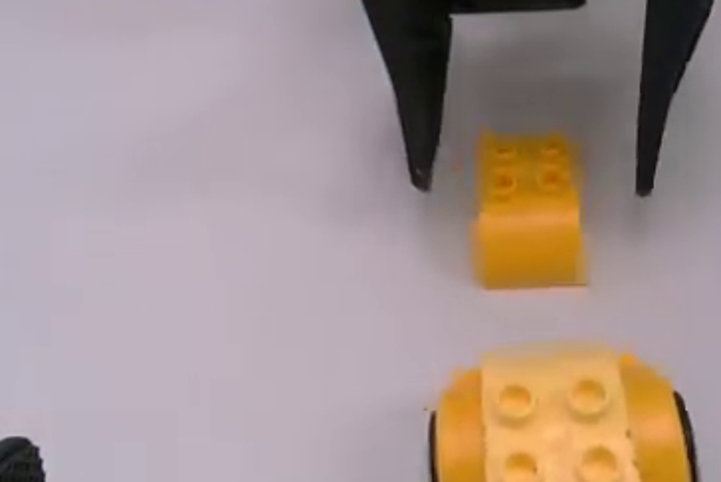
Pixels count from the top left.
Query: Which way is the block seen at (529, 211), left or right of the gripper jaws?
a. left
b. right
Result: b.
Query: Along the gripper's forward direction, how far do the fingertips have left to the block seen at (529, 211)?
a. 95 millimeters
b. 65 millimeters
c. 139 millimeters
Result: c.
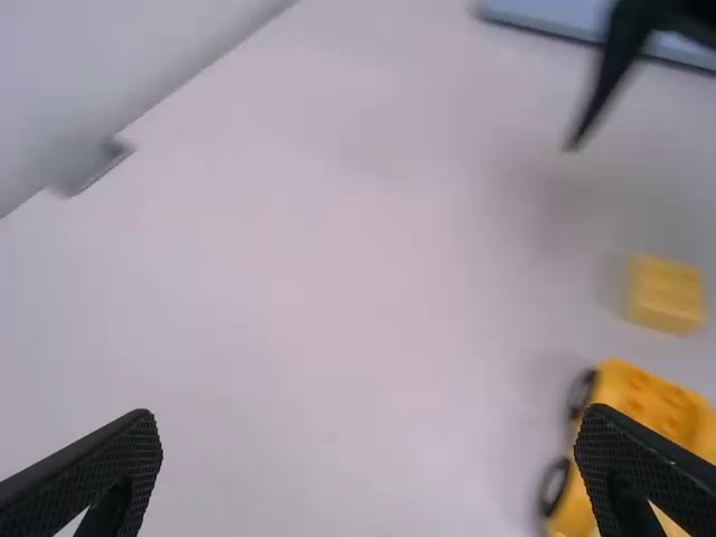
Query: Which way is the car seen at (643, 404), left or right of the gripper jaws?
a. left
b. right
Result: b.
Query: Along the gripper's forward direction, how far do the fingertips have left to the car seen at (643, 404)?
a. 171 millimeters
b. 342 millimeters
c. 86 millimeters
Result: c.
